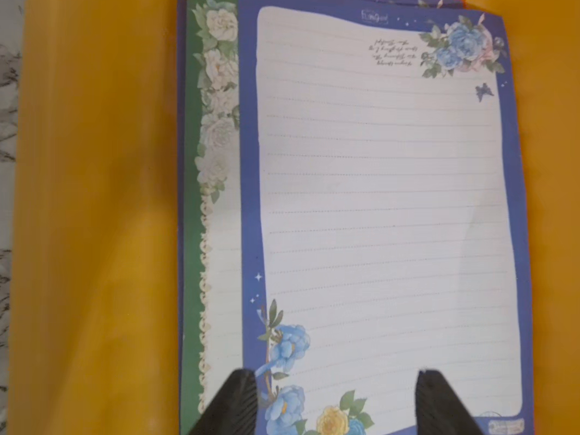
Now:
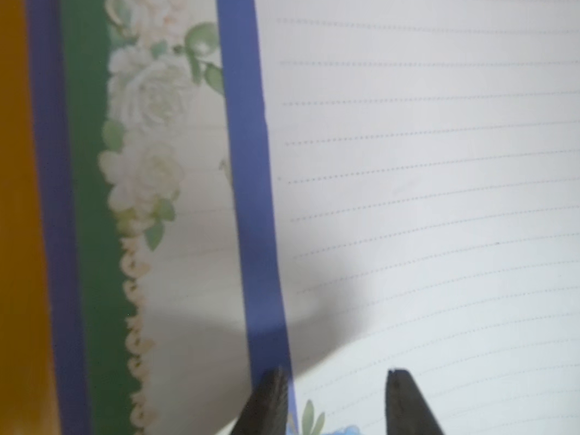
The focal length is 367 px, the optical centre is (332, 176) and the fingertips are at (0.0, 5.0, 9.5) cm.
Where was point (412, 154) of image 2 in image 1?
[338, 168]
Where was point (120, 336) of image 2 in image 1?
[198, 242]
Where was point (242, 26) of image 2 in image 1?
[254, 103]
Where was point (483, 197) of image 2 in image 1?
[382, 197]
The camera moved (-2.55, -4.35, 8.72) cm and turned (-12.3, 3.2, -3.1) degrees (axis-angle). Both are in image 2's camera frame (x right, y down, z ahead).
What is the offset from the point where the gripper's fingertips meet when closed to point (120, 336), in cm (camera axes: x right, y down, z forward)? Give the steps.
In image 1: (198, 242)
Lens distortion: small
Without the rotation = (198, 242) rotated by (12.3, -3.2, 3.1) degrees = (175, 155)
Disparity in y = 155 - 336 = -181 px
Pixels from centre = 155 - 176 = -21 px
Depth = (focal length * move down - pixels from centre * move ahead) / disparity = (367 * (-4.35) - (-21) * 8.72) / (-181) = (-1596.45 - (-183.12)) / (-181) = -1413.33 / (-181) = 7.8 cm
Right of the camera ~ -4.5 cm
Down from the camera ~ 3.2 cm
From the fingertips = (right, down, depth) - fingertips = (-4.5, 3.2, 7.8) - (0.0, 5.0, 9.5) = (-4.5, -1.8, -1.7) cm
If I closed now, would that point be between the fingertips? no
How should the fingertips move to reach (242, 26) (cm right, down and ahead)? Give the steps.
In image 1: (254, 103)
Lens distortion: small
Without the rotation = (254, 103) rotated by (12.3, -3.2, 3.1) degrees = (232, 9)
Disparity in y = 9 - 26 = -17 px
Pixels from centre = 9 - 176 = -167 px
Depth = (focal length * move down - pixels from centre * move ahead) / disparity = (367 * (-4.35) - (-167) * 8.72) / (-17) = (-1596.45 - (-1456.24)) / (-17) = -140.21 / (-17) = 8.2 cm
Right of the camera ~ -2.0 cm
Down from the camera ~ -3.2 cm
From the fingertips = (right, down, depth) - fingertips = (-2.0, -3.2, 8.2) - (0.0, 5.0, 9.5) = (-2.0, -8.2, -1.3) cm
If I closed now, would that point be between the fingertips? no
